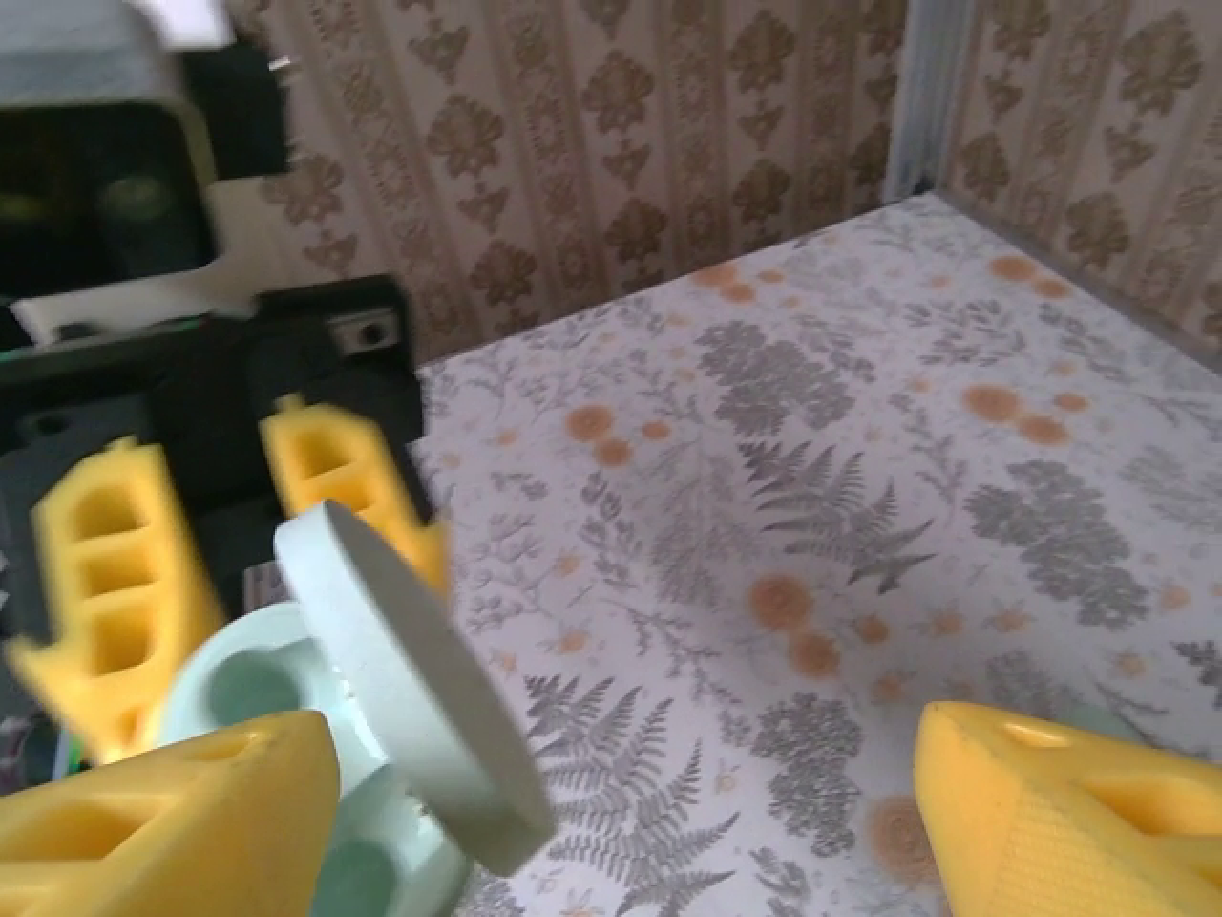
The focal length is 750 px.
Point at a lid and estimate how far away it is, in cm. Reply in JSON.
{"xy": [434, 711], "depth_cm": 8.4}
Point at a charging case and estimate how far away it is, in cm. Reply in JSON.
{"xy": [443, 793], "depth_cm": 8.4}
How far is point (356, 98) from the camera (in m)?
0.588
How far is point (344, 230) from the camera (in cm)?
65.1
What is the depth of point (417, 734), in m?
0.084
